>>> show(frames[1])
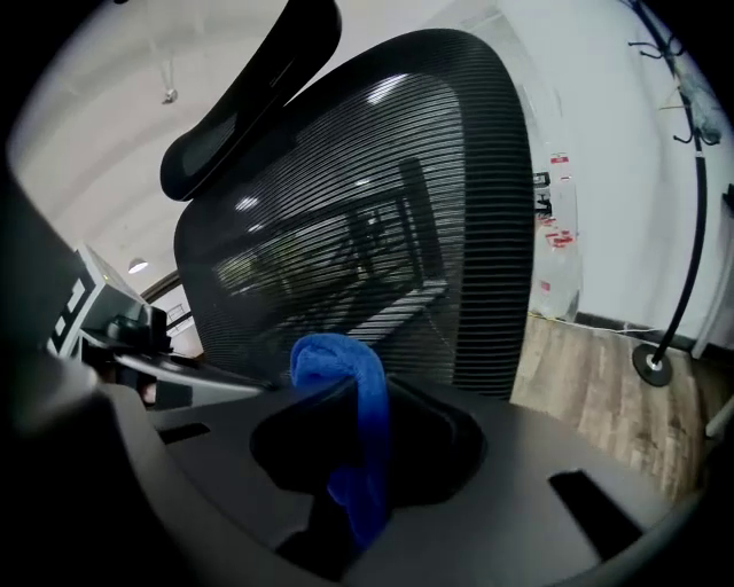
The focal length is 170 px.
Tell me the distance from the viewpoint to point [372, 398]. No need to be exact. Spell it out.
Ten centimetres.
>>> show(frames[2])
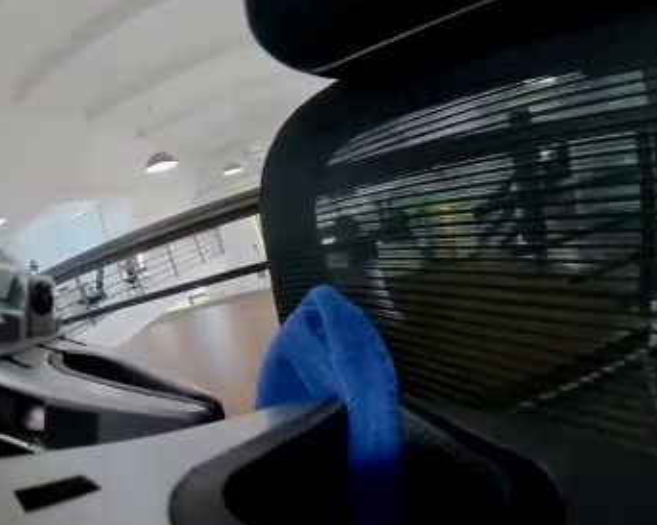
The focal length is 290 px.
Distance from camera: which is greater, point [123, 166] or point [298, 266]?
Point [123, 166].
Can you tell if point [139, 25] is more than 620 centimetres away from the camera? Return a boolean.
False
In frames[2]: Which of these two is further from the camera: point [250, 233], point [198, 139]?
Point [250, 233].
